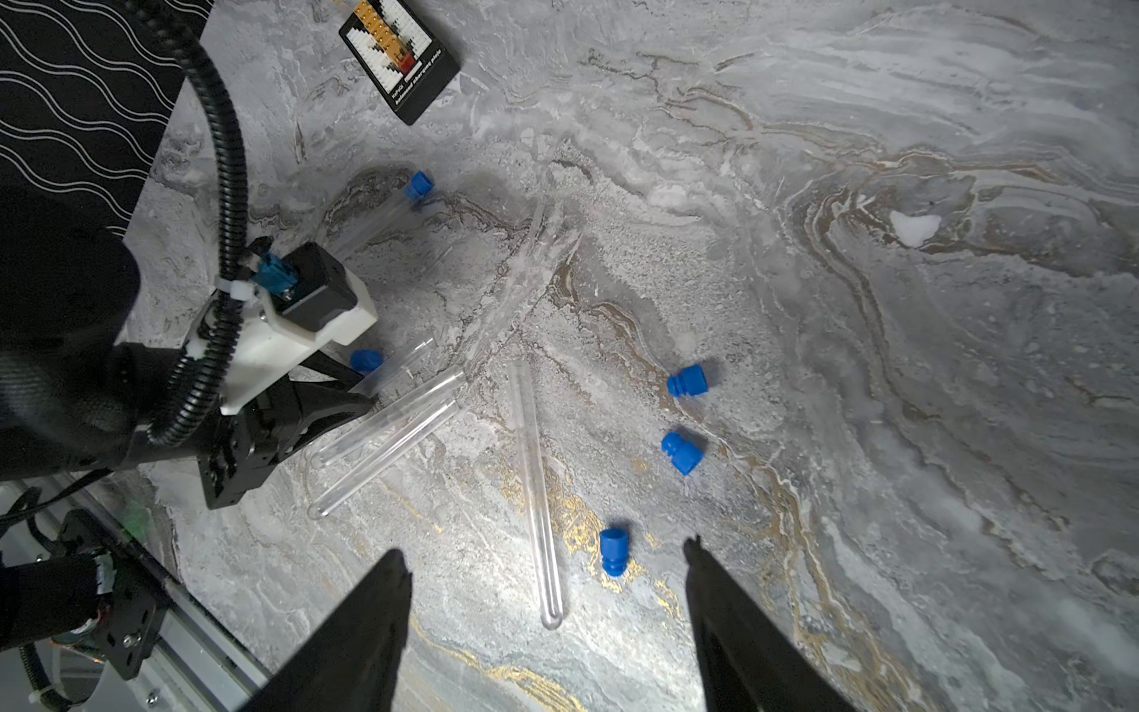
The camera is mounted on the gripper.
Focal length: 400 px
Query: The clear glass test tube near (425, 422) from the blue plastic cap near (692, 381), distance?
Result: 18.5 cm
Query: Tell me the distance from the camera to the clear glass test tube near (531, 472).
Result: 26.1 cm
